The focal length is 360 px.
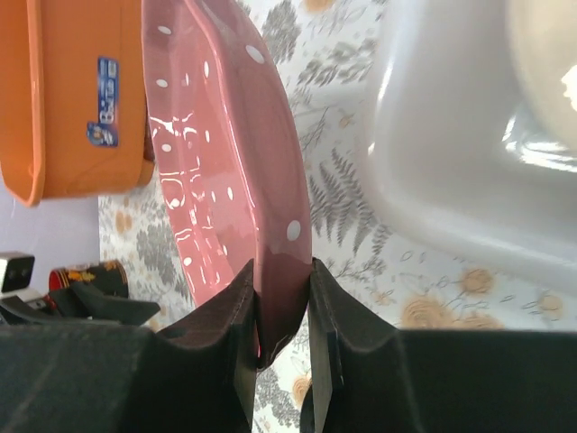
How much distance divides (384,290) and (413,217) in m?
0.168

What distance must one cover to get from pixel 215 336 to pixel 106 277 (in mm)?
694

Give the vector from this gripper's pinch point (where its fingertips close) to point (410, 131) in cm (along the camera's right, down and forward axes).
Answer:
(5.8, -6.1, 1.5)

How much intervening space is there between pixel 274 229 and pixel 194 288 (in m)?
0.147

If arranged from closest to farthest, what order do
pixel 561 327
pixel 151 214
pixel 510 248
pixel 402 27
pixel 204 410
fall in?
1. pixel 204 410
2. pixel 510 248
3. pixel 402 27
4. pixel 561 327
5. pixel 151 214

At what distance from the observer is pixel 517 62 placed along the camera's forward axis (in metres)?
0.144

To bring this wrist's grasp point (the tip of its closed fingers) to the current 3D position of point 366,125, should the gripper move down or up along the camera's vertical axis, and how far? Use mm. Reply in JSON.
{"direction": "up", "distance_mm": 64}

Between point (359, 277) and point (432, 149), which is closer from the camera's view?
point (432, 149)

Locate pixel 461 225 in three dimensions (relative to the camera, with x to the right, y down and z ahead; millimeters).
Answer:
(70, 2, 144)

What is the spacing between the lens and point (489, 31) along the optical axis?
0.503 ft

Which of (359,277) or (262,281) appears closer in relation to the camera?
(262,281)

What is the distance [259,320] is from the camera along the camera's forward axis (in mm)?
120

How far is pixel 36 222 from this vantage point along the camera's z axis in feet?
2.358

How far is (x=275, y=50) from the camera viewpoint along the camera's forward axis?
0.374 m

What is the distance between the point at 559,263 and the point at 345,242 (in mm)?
216

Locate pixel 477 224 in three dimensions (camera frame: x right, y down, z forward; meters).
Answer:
(0.076, 0.001, 0.141)

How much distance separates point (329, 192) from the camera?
34.2 centimetres

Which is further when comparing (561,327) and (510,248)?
(561,327)

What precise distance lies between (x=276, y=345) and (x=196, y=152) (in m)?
0.143

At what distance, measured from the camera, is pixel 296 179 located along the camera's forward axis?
0.392ft

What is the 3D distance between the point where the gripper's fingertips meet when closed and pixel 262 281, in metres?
0.035

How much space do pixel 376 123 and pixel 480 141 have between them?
51 millimetres

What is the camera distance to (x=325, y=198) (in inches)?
13.62

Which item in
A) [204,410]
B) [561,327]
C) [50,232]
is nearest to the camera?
[204,410]

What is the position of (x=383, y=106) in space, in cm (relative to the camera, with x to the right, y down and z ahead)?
(4.3, -5.1, 16.0)

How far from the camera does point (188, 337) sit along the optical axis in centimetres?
6.9

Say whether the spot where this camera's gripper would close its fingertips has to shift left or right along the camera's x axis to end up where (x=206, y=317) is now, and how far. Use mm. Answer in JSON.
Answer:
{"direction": "left", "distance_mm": 18}
